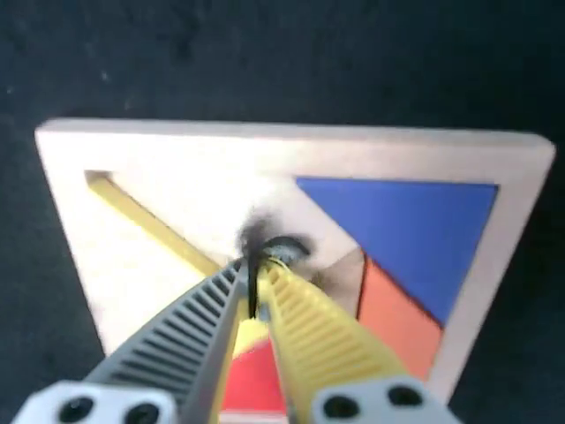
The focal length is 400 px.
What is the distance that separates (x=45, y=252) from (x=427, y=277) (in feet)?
0.38

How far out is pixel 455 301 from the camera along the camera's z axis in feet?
0.39

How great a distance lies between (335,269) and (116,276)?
6.7 cm

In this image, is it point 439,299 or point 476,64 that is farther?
point 439,299

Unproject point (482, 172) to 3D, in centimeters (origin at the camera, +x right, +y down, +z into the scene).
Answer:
(5.0, -0.8, 9.6)

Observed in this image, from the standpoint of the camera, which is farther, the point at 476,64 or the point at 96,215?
the point at 96,215

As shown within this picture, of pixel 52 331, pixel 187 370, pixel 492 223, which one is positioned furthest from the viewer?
pixel 52 331

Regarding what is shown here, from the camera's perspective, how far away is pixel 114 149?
101 mm

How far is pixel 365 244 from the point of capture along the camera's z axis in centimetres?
11.0

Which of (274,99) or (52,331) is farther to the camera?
(52,331)

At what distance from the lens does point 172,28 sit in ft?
0.29

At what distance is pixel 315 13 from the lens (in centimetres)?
8.4

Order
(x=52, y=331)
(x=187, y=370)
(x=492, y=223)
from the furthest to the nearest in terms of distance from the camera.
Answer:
(x=52, y=331), (x=492, y=223), (x=187, y=370)

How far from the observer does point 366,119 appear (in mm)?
95

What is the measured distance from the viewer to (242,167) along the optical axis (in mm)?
102

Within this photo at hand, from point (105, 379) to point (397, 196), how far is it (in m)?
0.08

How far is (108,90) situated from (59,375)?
121 millimetres

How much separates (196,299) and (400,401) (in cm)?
5.4

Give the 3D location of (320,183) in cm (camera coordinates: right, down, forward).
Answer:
(1.2, -0.6, 10.2)

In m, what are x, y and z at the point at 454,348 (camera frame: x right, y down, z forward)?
(0.058, 0.045, 0.129)

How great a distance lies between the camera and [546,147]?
92 mm

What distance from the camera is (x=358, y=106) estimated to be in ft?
0.31

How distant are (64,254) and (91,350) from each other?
0.04 meters
